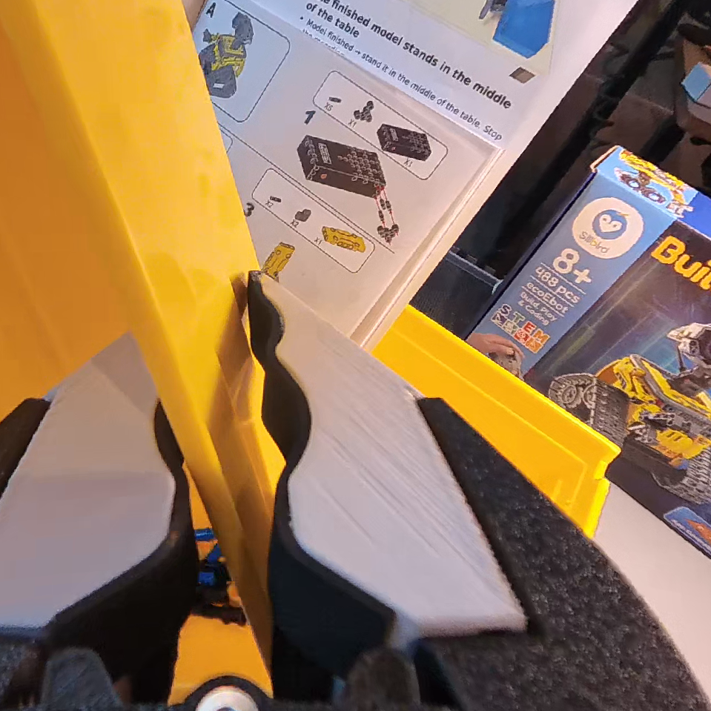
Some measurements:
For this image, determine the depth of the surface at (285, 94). I'd say 30.3 cm.
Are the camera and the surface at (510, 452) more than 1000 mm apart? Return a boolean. False
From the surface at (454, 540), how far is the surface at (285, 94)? Somewhere around 28.0 cm.
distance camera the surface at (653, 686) Around 6.6 cm.
